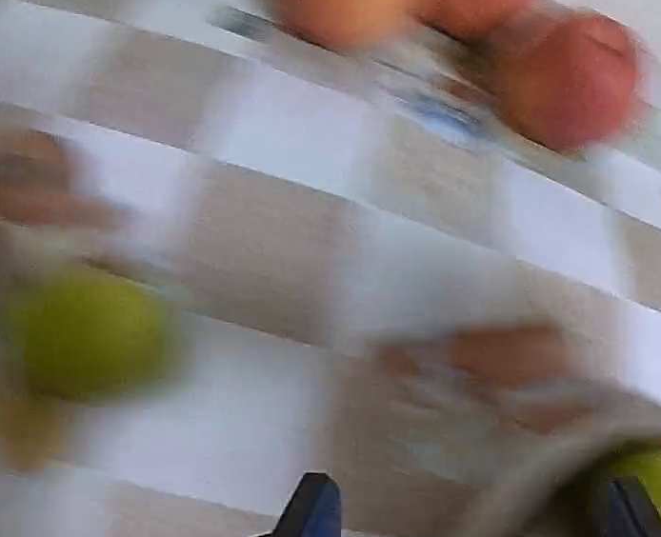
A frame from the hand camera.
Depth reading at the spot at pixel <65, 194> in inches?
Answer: 8.3 inches
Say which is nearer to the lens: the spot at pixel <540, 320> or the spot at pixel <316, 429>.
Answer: the spot at pixel <316, 429>
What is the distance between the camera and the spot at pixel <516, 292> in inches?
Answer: 9.4 inches
